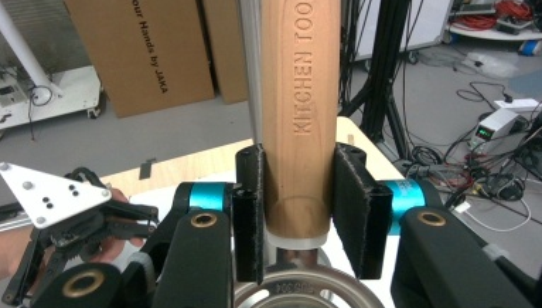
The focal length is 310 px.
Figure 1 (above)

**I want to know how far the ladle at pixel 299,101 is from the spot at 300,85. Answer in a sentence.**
Going straight from the ladle at pixel 299,101 to the spot at 300,85 covers 0.2in.

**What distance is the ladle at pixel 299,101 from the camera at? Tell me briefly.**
The ladle at pixel 299,101 is at a depth of 3.7in.

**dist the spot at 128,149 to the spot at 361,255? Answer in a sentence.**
The estimated distance from the spot at 361,255 to the spot at 128,149 is 71.5in.

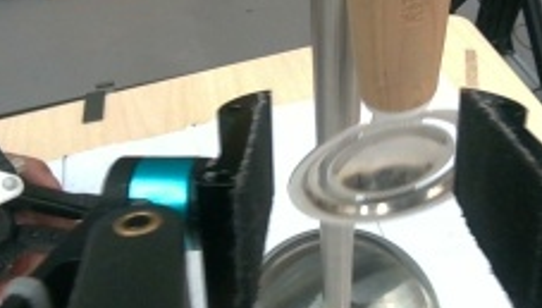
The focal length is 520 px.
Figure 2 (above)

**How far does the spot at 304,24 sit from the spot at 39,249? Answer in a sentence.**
A straight line from the spot at 39,249 to the spot at 304,24 would be 57.7in long.

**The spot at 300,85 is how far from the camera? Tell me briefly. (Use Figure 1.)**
Measured from the camera, the spot at 300,85 is 3.7in away.

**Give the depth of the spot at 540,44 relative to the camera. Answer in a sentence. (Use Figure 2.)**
The spot at 540,44 has a depth from the camera of 48.2in.

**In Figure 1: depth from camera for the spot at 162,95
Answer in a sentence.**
Relative to the camera, the spot at 162,95 sits at a depth of 75.5in.

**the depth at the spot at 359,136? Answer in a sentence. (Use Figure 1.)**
The range from the camera to the spot at 359,136 is 25.2in.

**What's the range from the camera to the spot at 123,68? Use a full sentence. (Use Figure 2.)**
The camera's distance to the spot at 123,68 comes out to 63.5in.

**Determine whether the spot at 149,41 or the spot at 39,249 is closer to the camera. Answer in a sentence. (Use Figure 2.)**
Looking at the spot at 149,41 and the spot at 39,249, the camera sits closer to the spot at 39,249.

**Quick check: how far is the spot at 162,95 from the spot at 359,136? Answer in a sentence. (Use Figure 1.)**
The vector from the spot at 162,95 to the spot at 359,136 has a length of 62.2in.

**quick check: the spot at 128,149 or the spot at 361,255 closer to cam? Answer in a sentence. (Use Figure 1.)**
Of the spot at 128,149 and the spot at 361,255, the camera is closer to the spot at 361,255.

